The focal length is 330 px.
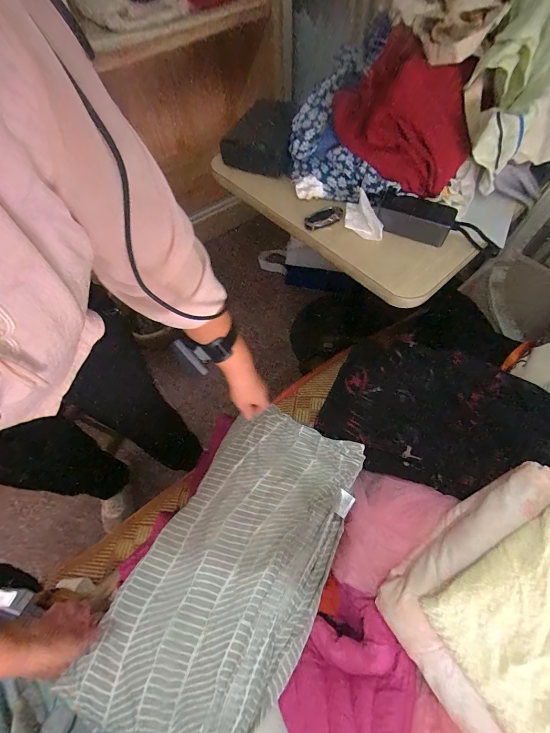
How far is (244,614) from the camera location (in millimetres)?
496

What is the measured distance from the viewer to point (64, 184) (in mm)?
229

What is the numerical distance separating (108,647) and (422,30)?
1.174 m

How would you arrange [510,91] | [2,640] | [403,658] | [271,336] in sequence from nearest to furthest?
[2,640], [403,658], [510,91], [271,336]

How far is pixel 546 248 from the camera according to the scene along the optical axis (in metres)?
0.831

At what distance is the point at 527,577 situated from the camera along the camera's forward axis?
37.3 centimetres

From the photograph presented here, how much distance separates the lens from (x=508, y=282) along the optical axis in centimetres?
76.0

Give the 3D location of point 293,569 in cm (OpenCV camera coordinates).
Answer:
(3.0, 32.7, 52.4)

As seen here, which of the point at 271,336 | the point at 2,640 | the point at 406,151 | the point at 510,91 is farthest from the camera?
the point at 271,336

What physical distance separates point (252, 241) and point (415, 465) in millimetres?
610

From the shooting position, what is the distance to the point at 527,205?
650 millimetres

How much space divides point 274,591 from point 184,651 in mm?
154

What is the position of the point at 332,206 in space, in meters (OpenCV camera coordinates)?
(0.114, -0.318, 0.646)

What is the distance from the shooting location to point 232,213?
77.8 cm

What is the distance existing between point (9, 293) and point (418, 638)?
57.8 centimetres

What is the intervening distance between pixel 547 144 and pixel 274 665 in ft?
3.100

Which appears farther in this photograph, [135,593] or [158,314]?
[135,593]

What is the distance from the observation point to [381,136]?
2.051 feet

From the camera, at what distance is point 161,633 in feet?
1.632

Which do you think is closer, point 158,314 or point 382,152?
point 158,314

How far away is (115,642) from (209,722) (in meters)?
0.173

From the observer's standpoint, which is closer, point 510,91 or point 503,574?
point 503,574

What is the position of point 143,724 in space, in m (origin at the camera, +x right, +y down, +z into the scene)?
(-0.182, 0.497, 0.452)
